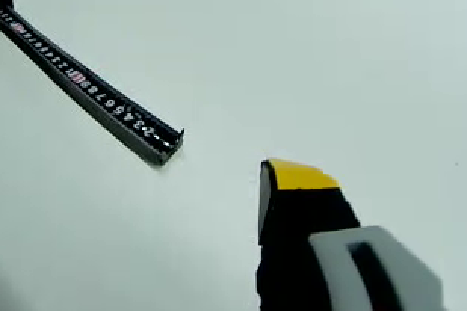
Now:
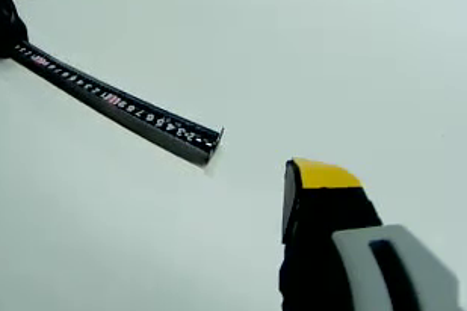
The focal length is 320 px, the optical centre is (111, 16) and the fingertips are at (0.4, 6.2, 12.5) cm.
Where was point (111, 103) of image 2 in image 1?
[74, 81]
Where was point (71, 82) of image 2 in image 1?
[42, 53]
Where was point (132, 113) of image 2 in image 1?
[92, 96]
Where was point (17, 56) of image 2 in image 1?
out of view
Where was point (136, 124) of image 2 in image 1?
[95, 109]
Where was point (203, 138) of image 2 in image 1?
[161, 135]
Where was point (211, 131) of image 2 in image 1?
[171, 129]
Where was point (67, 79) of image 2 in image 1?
[38, 50]
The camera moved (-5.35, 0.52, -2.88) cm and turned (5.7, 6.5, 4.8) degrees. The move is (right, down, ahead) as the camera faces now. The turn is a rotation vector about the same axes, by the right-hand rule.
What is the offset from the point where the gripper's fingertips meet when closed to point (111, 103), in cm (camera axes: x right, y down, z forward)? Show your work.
Same point in image 1: (74, 81)
Lens distortion: small
Without the rotation = (74, 81) rotated by (-5.7, -6.5, -4.8) degrees = (42, 121)
Shift in x = 42 - 111 = -69 px
Pixels from centre = 42 - 111 = -69 px
Depth = (focal length * move right - pixels from centre * move ahead) / shift = (320 * (-5.35) - (-69) * (-2.88)) / (-69) = (-1712 - 198.72) / (-69) = -1910.72 / (-69) = 27.7 cm
Right of the camera ≈ 0.0 cm
Down from the camera ≈ 7.8 cm
From the fingertips = (right, down, depth) - fingertips = (0.0, 7.8, 27.7) - (0.4, 6.2, 12.5) = (-0.4, 1.6, 15.2) cm
Between the fingers? no
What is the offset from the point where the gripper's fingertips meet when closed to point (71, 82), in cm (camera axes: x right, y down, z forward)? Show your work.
Same point in image 1: (42, 53)
Lens distortion: small
Without the rotation = (42, 53) rotated by (-5.7, -6.5, -4.8) degrees = (6, 95)
Shift in x = 6 - 71 = -65 px
Pixels from centre = 6 - 111 = -105 px
Depth = (focal length * move right - pixels from centre * move ahead) / shift = (320 * (-5.35) - (-105) * (-2.88)) / (-65) = (-1712 - 302.4) / (-65) = -2014.4 / (-65) = 31.0 cm
Right of the camera = (x - centre x) * depth / focal length = (71 - 111) * 31.0 / 320 = -3.9 cm
Down from the camera = (y - centre y) * depth / focal length = (82 - 16) * 31.0 / 320 = 6.4 cm
From the fingertips = (right, down, depth) - fingertips = (-3.9, 6.4, 31.0) - (0.4, 6.2, 12.5) = (-4.3, 0.2, 18.5) cm
Between the fingers? no
